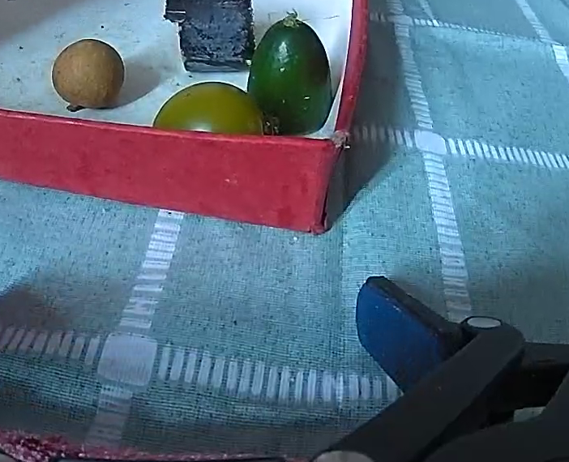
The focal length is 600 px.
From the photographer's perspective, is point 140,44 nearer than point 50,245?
No

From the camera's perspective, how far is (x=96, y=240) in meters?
0.175

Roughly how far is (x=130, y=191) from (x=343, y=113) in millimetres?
68

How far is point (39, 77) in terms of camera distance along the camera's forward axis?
0.232m

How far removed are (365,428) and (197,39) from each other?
186mm

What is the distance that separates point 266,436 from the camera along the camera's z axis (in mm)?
138

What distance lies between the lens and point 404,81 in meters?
0.258

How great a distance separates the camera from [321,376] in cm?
15.2

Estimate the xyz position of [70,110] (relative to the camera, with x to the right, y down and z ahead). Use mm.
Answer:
(-81, -45, 216)

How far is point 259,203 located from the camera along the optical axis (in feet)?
0.582

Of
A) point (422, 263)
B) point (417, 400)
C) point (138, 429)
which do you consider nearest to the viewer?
point (417, 400)

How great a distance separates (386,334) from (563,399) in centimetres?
5.5

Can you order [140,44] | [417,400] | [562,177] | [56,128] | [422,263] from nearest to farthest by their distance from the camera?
1. [417,400]
2. [56,128]
3. [422,263]
4. [562,177]
5. [140,44]

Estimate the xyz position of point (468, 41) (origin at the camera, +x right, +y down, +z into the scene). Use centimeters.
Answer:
(9.9, -9.4, 29.4)

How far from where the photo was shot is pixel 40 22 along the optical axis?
0.867 feet

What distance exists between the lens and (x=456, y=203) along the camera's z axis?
8.05 inches

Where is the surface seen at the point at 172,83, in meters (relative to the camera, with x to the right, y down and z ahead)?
(-0.045, -0.059, 0.237)

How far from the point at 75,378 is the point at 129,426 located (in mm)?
19

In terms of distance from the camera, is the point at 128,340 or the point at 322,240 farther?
the point at 322,240

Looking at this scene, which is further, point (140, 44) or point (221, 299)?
point (140, 44)

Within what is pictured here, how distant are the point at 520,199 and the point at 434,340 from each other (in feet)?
0.401

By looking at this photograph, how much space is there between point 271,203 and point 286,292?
0.087 ft

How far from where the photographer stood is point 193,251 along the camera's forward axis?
0.580 feet
